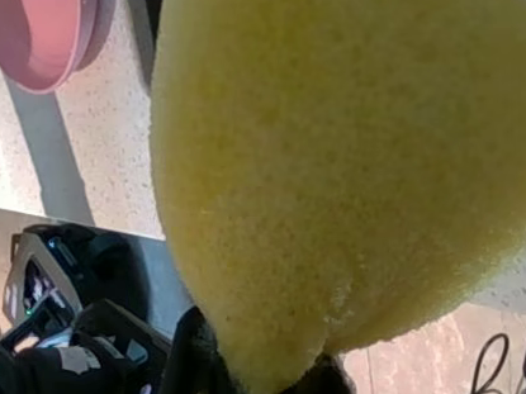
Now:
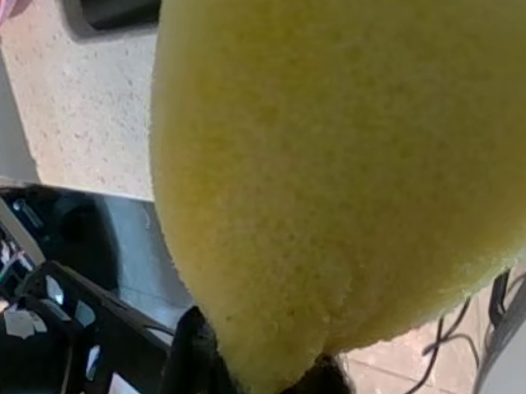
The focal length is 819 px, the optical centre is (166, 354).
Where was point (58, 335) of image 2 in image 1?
[111, 371]
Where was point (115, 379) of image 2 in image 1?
out of view
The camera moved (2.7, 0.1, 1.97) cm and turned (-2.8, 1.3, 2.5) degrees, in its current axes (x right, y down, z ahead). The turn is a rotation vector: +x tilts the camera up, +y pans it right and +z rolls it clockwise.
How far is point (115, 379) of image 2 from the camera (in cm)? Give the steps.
Same point in image 1: out of view, so can't triangulate
Depth: about 72.1 cm
